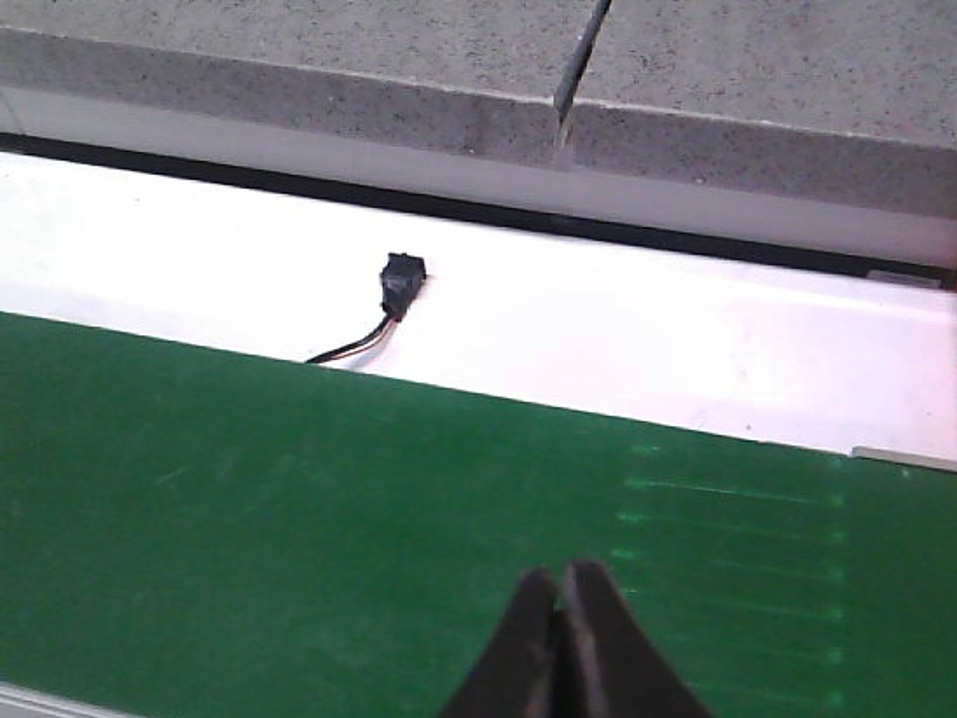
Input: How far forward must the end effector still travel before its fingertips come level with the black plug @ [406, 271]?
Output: 36.9cm.
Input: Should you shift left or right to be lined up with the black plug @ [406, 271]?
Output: Looks like left.
